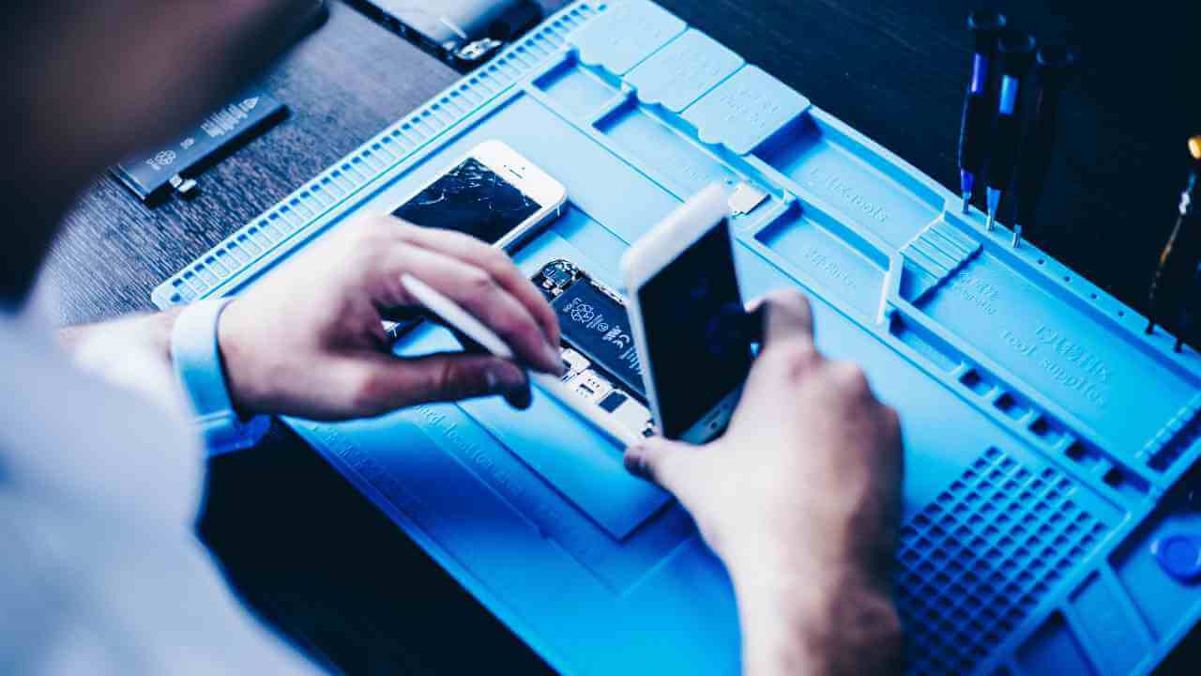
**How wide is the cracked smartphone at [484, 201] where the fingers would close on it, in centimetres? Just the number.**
4.9

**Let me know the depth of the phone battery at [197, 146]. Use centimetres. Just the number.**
81.7

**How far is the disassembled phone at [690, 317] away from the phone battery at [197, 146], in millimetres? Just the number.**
315

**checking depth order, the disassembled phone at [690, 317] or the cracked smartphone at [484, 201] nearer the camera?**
disassembled phone

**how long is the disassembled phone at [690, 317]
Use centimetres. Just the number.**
9.7

